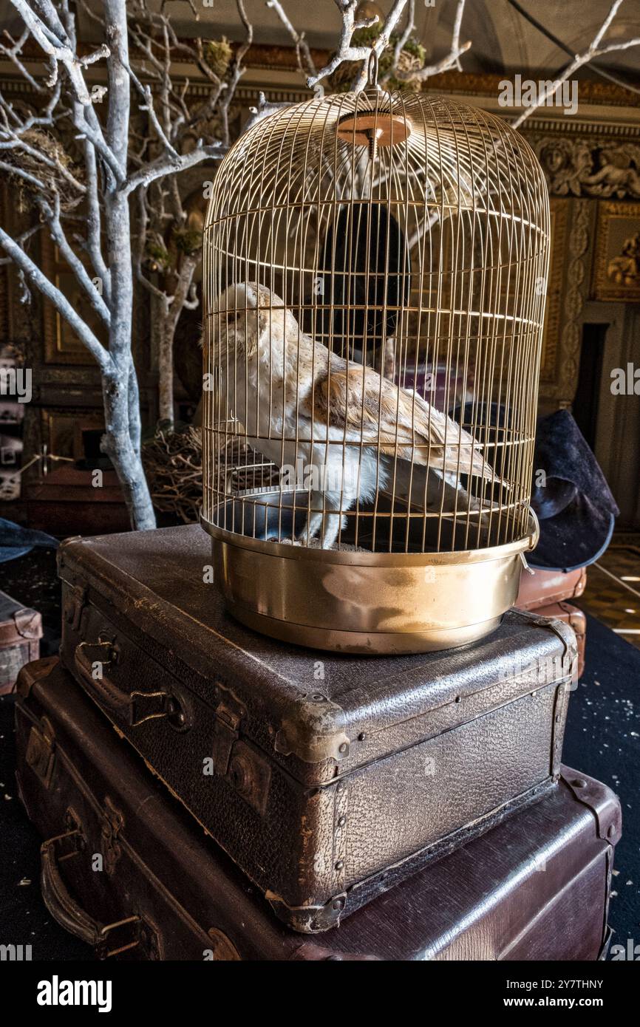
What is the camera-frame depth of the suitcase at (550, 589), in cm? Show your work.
Edge pixels: (518, 590), (584, 588)
True size across the line of sight ~ 24.0 cm
Apparent size = sqrt((584 - 518)**2 + (590 - 588)**2) = 66 px
Focal length ~ 680 px
Distance = focal length * true size / apparent size = 680 * 24.0 / 66 = 247.3 cm
